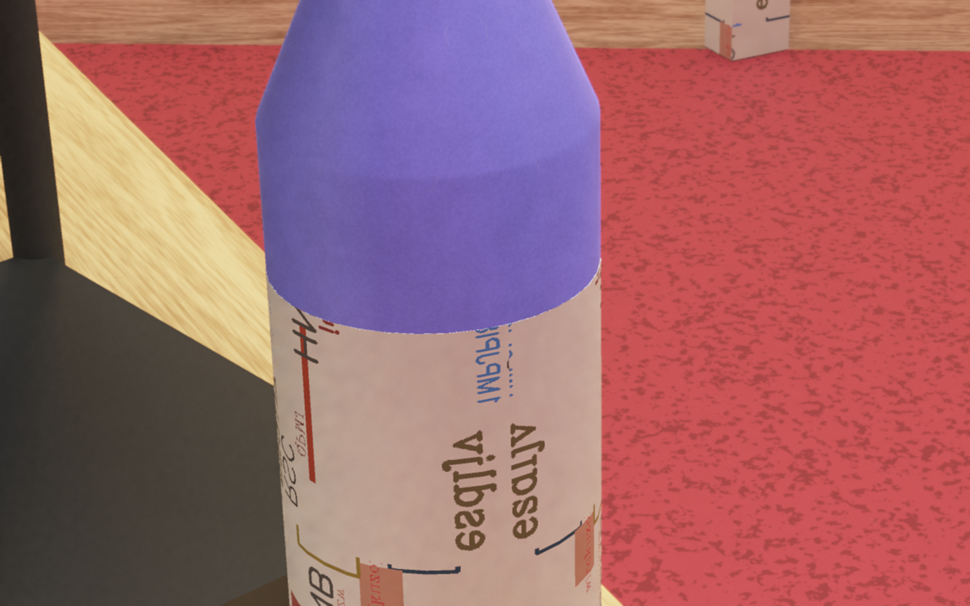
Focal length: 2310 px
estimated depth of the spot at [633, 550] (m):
1.9
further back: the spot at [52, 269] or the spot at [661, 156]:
spot at [661, 156]
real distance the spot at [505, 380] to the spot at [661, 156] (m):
2.2
